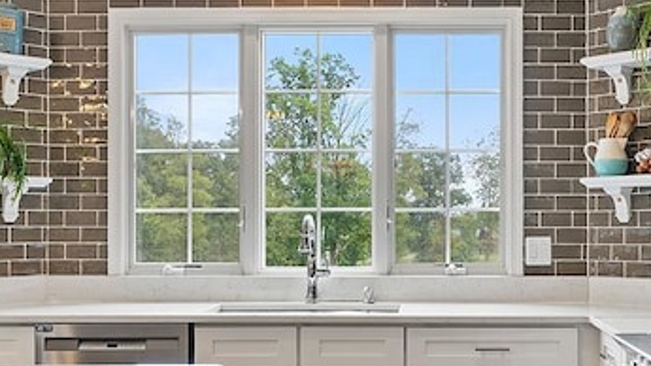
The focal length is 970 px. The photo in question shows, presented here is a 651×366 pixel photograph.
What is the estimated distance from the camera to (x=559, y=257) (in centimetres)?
417

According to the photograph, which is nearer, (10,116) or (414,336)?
(414,336)

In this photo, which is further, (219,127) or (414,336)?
(219,127)

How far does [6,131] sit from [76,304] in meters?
0.80

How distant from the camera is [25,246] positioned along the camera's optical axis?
14.6ft

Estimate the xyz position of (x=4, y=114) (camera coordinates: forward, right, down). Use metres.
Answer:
(4.37, -1.37, -0.29)

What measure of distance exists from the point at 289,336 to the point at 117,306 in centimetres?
84

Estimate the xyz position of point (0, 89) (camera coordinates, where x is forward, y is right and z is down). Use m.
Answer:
(4.38, -1.38, -0.40)

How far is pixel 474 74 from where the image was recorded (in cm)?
435

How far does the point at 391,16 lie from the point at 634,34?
1.07 metres

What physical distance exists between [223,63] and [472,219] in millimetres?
1326

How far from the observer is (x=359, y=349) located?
368 cm

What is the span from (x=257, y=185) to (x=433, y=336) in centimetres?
120

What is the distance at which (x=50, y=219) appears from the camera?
176 inches

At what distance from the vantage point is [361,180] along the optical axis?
14.4 ft

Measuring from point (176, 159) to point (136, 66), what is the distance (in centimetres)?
45

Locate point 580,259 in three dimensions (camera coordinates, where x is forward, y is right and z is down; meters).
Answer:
(4.16, 1.12, 0.33)

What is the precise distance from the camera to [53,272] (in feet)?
14.7

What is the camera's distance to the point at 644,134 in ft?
12.9

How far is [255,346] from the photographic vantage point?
3.73 metres

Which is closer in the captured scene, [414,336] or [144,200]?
[414,336]
